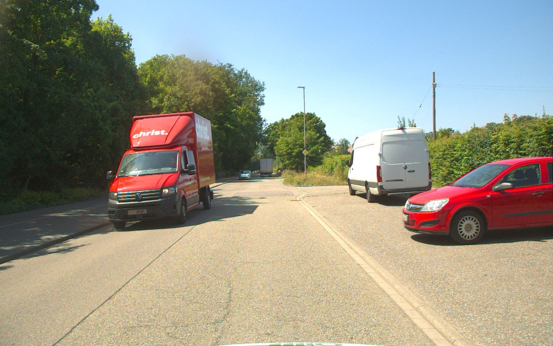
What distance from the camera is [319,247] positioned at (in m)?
9.02

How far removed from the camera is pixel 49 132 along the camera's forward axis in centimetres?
2197

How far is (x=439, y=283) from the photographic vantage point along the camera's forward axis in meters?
6.04

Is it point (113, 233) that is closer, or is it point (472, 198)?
point (472, 198)

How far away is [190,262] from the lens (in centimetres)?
753

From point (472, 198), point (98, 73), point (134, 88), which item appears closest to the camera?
point (472, 198)

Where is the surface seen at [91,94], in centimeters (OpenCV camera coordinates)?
(-970, -370, 2374)

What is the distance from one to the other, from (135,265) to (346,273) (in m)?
3.38

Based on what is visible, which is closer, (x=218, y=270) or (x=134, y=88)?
(x=218, y=270)

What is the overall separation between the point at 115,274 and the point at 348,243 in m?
4.58

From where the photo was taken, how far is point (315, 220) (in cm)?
1340

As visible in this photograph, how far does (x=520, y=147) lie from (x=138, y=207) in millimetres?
12425

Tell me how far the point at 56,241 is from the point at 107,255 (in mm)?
3278

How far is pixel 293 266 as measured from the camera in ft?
23.7

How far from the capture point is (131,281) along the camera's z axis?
6.39 metres

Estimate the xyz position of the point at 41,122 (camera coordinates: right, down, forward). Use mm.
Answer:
(-11221, -2105, 21802)

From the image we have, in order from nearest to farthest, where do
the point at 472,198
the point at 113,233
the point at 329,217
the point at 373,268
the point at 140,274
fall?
1. the point at 140,274
2. the point at 373,268
3. the point at 472,198
4. the point at 113,233
5. the point at 329,217

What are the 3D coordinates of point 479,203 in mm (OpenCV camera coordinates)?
(3642, 589, 8537)

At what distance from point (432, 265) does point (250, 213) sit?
918cm

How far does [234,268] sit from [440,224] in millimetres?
3913

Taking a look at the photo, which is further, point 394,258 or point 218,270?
point 394,258

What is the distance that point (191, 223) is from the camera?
13.2m

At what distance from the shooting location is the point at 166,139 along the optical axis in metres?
14.5
